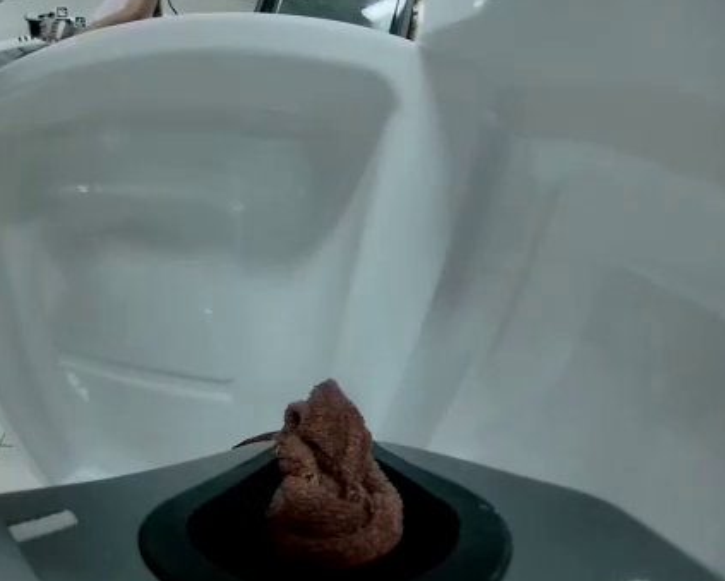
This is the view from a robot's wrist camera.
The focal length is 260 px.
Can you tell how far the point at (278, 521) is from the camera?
around 2.3 inches
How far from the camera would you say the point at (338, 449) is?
around 2.9 inches
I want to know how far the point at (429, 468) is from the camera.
around 2.7 inches
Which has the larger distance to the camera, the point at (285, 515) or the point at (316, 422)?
the point at (316, 422)
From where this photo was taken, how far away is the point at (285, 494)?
around 2.5 inches
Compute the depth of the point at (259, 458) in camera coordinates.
around 2.8 inches
